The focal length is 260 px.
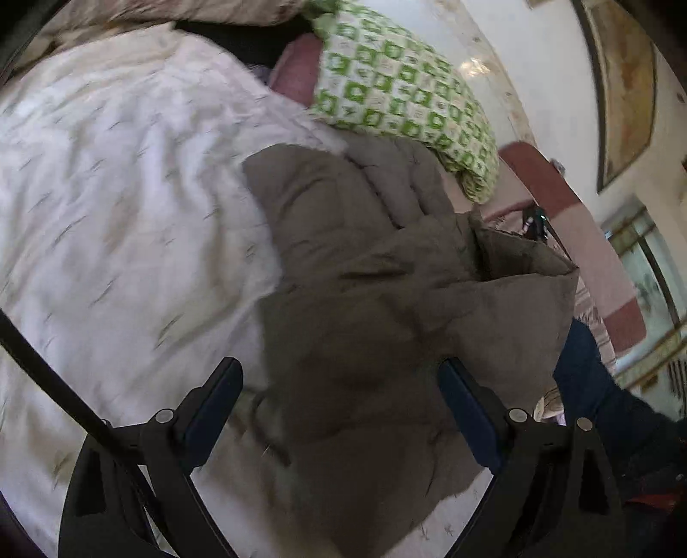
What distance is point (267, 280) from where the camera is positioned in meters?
0.176

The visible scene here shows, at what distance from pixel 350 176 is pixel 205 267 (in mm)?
154

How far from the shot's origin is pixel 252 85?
0.306m

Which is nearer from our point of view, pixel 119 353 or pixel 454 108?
pixel 119 353

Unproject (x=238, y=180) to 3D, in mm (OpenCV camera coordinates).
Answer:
(-96, -98, 218)

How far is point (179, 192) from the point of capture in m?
0.160

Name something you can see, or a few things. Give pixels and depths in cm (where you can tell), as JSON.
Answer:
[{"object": "brown quilted jacket", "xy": [387, 309]}, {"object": "white leaf-print bedsheet", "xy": [120, 206], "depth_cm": 11.9}]

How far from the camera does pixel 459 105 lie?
1.445 ft

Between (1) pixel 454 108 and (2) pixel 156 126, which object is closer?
(2) pixel 156 126

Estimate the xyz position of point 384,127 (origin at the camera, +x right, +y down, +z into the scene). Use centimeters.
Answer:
(8.0, -29.9, 42.7)

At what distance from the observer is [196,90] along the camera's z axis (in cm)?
23.3

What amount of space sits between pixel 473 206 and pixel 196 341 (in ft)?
2.932

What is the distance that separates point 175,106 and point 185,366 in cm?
28.2

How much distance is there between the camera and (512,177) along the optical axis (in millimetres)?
885

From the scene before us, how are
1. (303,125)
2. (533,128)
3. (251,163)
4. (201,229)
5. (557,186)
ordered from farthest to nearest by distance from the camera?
1. (533,128)
2. (557,186)
3. (303,125)
4. (251,163)
5. (201,229)

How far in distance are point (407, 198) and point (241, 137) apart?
215mm

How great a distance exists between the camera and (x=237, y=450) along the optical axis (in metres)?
0.098

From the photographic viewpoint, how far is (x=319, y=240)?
0.571 feet
